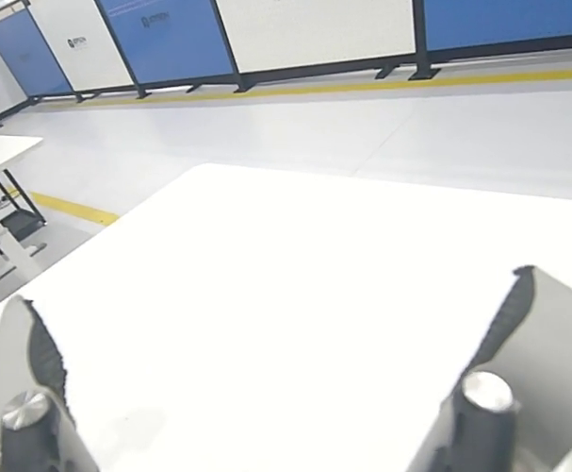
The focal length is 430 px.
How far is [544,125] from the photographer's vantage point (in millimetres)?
1627

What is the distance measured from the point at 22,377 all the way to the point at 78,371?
390mm

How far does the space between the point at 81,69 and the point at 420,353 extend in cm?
442.2

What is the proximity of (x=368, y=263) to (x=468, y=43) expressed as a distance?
2066mm

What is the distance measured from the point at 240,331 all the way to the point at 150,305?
5.24 inches

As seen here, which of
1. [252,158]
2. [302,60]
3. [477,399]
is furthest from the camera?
[302,60]

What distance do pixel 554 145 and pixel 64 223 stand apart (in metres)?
2.328

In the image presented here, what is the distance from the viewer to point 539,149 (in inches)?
60.16

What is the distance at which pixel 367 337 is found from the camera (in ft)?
1.137

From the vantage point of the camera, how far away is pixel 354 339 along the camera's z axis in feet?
1.145

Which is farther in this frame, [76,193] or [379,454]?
[76,193]

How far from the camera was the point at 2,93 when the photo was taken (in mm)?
4330

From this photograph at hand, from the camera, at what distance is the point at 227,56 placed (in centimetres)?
293.2

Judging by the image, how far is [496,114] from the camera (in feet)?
5.842

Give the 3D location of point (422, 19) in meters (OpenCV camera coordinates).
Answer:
(0.662, -1.030, 2.114)

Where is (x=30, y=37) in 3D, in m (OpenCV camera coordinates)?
(-2.328, -1.781, 4.004)

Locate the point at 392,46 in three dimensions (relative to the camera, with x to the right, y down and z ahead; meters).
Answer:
(0.563, -0.981, 2.296)

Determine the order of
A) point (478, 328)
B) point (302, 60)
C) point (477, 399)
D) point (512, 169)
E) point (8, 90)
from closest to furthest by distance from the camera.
1. point (477, 399)
2. point (478, 328)
3. point (512, 169)
4. point (302, 60)
5. point (8, 90)

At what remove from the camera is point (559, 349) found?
0.079 meters

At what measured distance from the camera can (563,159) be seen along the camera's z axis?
145.4 cm

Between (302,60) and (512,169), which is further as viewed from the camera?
(302,60)

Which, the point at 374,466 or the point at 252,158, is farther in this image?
the point at 252,158

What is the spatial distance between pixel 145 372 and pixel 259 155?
1.850 m
